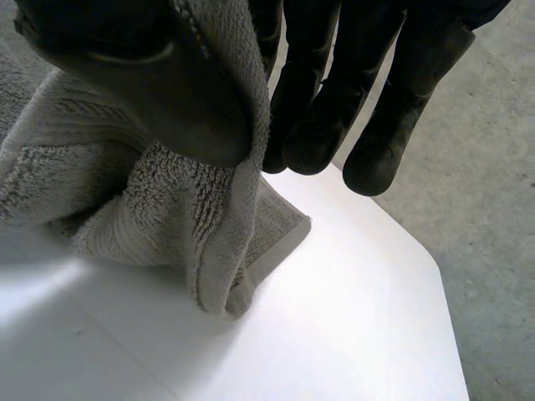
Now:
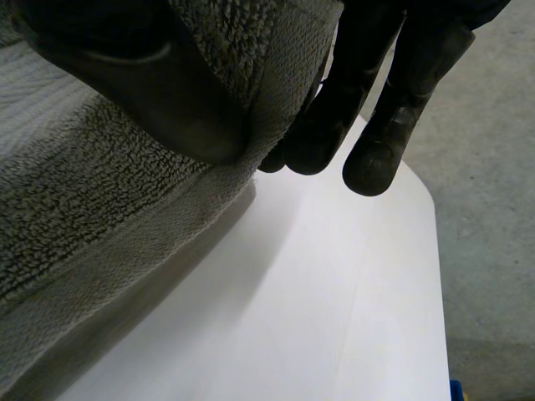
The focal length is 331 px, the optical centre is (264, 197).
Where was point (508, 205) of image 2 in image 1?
[507, 267]
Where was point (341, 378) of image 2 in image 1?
out of view
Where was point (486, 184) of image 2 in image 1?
[484, 248]
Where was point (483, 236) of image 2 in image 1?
[488, 297]
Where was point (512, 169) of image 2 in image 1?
[505, 234]
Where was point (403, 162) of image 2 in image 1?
[406, 232]
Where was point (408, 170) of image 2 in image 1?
[412, 240]
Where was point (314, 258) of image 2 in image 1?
[352, 346]
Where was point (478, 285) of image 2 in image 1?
[491, 344]
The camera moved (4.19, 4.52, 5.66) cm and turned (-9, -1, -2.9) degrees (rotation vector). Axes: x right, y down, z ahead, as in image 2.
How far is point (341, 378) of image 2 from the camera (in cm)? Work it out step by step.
In image 1: out of view, so can't triangulate
Estimated depth ~ 22.1 cm
